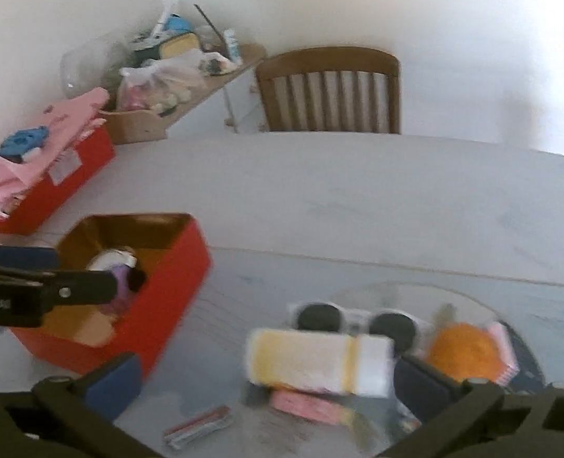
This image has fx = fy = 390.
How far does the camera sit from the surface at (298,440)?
The surface at (298,440) has a depth from the camera of 0.250 metres.

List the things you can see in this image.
Dark gripper fingers, a table, red boxes, a white and yellow container, a round orange object, two dark round shapes, small pink and silvery items, a wooden chair, and a cabinet with plastic bags and other clutter.

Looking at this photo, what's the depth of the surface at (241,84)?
The estimated depth of the surface at (241,84) from the camera is 1.084 metres.

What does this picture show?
A blurry view past dark gripper fingers of a pale table with a red box and assorted small items on it, with a wooden chair and a cluttered cabinet behind.

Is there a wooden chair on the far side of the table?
Yes, there is.

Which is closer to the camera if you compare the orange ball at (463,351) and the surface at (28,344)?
Checking the orange ball at (463,351) against the surface at (28,344), the one with less depth is the orange ball at (463,351).

